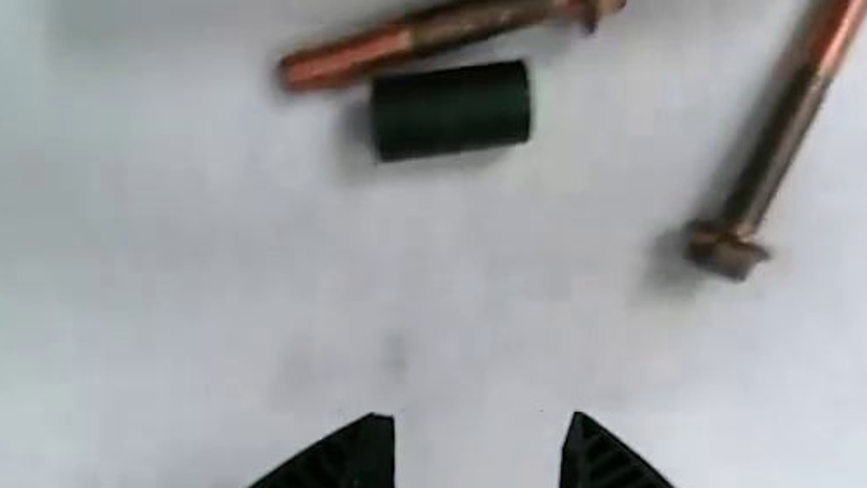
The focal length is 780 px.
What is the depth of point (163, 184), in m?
0.19
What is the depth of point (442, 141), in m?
0.17
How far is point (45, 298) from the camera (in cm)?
18.9
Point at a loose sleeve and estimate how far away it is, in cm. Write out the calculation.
Pixel: (450, 108)
Endpoints: (369, 121), (530, 101)
Span in pixels = √((530 - 369)² + (121 - 101)²) = 162 px
True span ≈ 3.6 cm
Distance = focal length × true span / span in pixels = 780 × 3.6 / 162 = 17.3 cm
